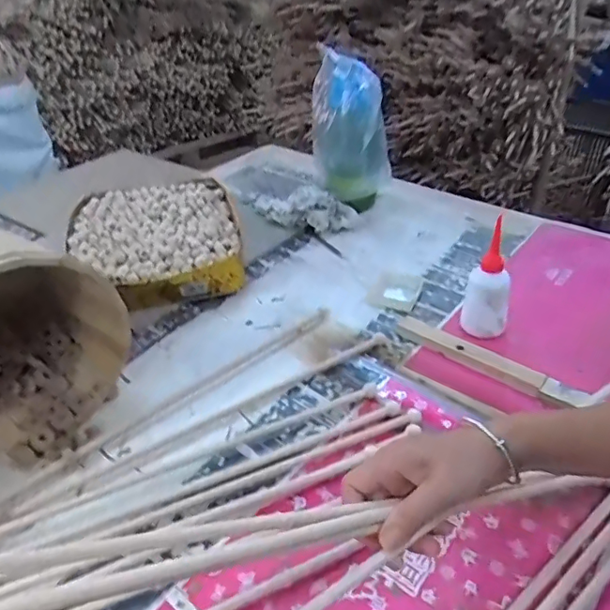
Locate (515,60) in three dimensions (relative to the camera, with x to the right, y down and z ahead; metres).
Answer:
(0.558, -0.648, 1.416)

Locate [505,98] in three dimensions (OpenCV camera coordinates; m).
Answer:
(0.513, -0.530, 1.368)

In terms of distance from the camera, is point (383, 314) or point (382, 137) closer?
point (383, 314)

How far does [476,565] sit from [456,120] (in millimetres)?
1203

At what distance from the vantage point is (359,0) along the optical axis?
1663 mm

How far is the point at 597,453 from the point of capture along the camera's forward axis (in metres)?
0.405

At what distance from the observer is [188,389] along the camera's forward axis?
0.705 meters

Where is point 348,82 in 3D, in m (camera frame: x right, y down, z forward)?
(0.077, -0.393, 0.943)

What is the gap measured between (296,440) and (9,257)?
36.8 centimetres

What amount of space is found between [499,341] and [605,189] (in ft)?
3.399

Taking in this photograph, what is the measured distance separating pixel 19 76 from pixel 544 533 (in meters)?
2.313

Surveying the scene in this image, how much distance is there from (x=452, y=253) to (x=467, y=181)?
660 mm

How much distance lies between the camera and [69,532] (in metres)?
0.533

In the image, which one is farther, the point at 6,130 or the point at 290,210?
the point at 6,130

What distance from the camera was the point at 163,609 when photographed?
18.65 inches

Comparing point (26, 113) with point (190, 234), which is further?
point (26, 113)

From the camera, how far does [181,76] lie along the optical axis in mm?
2579

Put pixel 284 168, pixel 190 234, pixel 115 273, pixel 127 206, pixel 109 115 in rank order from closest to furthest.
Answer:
pixel 115 273
pixel 190 234
pixel 127 206
pixel 284 168
pixel 109 115

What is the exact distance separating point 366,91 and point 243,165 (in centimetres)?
53.6

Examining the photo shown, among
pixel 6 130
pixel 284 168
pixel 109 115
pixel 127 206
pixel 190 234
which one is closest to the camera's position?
pixel 190 234

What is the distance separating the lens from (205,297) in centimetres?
84.9

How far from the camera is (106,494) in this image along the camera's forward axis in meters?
0.569

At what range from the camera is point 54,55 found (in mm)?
2137
